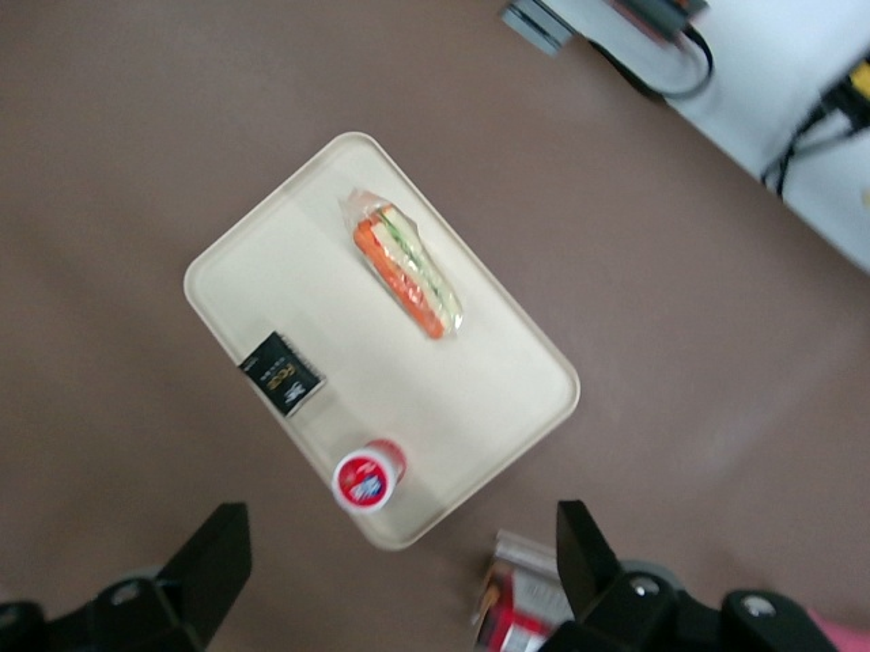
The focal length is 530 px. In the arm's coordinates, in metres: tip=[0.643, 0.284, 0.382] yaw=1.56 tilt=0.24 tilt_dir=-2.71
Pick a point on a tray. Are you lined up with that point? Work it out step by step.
Tray: at (469, 400)
Spot straight below the gripper: (473, 409)
Gap right in the image ≈ -0.004 m
Gap up in the image ≈ 0.010 m
Image right, in the arm's axes = (cos(yaw), sin(yaw)) = (cos(1.56), sin(1.56)) = (0.011, 1.000)
Image up, in the arm's axes = (-sin(yaw), cos(yaw)) = (-1.000, 0.011)
Move = gap right × image right + gap up × image up = -0.004 × (0.011, 1.000) + 0.010 × (-1.000, 0.011) = (-0.010, -0.004) m
Target = tip + move = (0.643, 0.284) + (-0.010, -0.004) = (0.633, 0.280) m
Distance to move = √((-0.010)² + (-0.004)²) = 0.011 m
Lined up (within 0.02 m)? 0.011 < 0.02, so yes
